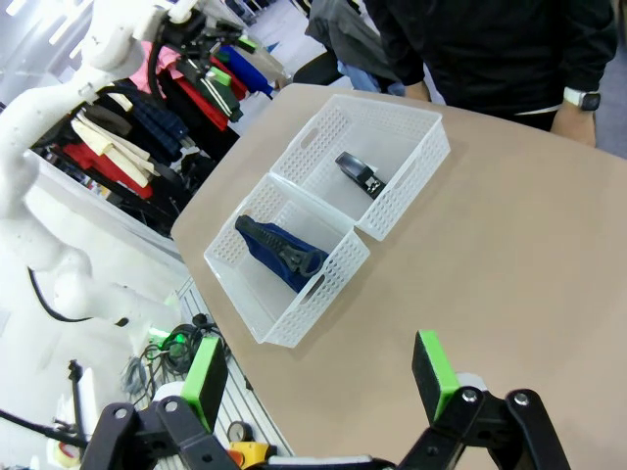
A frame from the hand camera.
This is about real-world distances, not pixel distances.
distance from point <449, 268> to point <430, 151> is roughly 179 millimeters
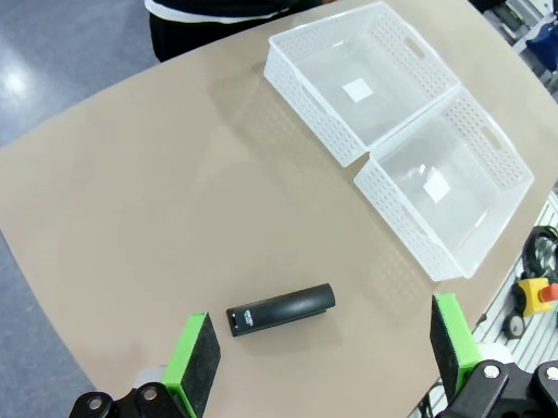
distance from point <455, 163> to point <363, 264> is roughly 280 millimeters
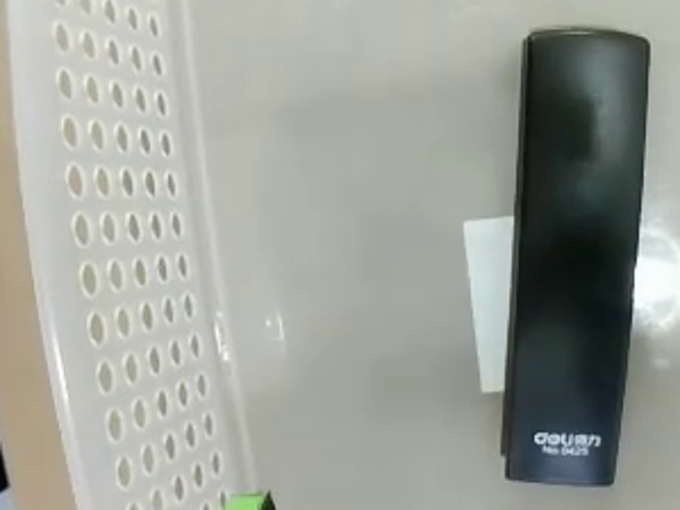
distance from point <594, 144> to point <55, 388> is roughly 137 millimeters
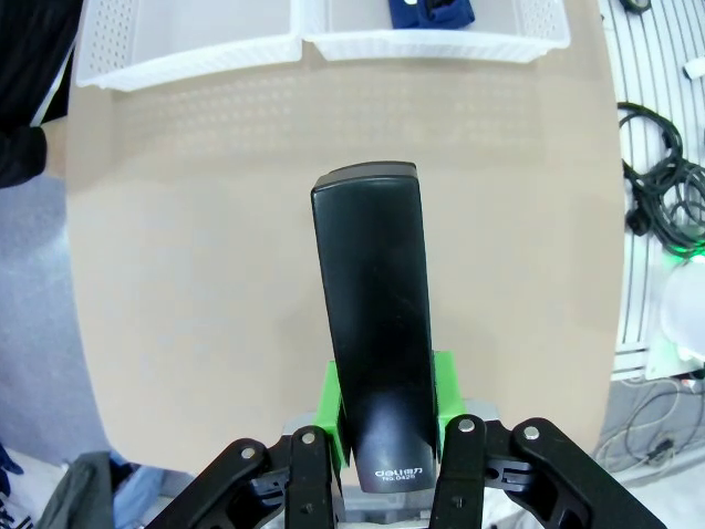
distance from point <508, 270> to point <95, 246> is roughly 426 millimeters
